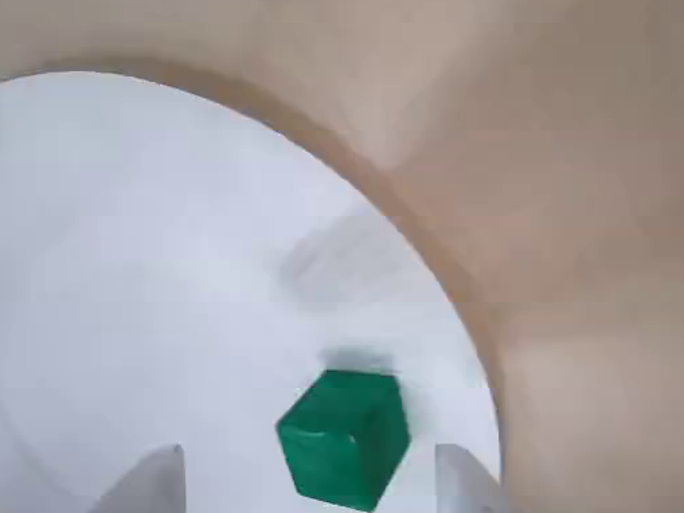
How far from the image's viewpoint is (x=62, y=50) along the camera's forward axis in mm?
108

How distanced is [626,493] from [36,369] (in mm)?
176

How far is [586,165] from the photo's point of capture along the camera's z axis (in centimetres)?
9.7

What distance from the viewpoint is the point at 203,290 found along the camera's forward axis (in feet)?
0.405

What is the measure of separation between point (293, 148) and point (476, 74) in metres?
0.039

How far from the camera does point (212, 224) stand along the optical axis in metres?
0.115

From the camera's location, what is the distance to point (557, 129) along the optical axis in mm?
96

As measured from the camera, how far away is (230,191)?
11.0 cm

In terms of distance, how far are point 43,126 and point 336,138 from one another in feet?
0.232

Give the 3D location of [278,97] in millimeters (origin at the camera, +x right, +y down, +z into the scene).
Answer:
(-14, -34, 103)

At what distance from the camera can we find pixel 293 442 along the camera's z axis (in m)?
0.108

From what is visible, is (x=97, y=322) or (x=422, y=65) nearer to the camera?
(x=422, y=65)

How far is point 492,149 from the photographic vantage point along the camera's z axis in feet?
0.324

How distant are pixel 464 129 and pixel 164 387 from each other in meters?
0.111

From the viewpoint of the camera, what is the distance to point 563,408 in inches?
4.52

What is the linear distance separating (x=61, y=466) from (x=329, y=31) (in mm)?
168

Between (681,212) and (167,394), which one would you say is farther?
(167,394)

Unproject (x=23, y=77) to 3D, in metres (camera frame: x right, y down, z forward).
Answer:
(-0.074, -0.041, 0.108)

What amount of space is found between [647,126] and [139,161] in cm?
10.8

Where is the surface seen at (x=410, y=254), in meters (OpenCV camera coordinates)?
(0.015, 0.000, 0.105)
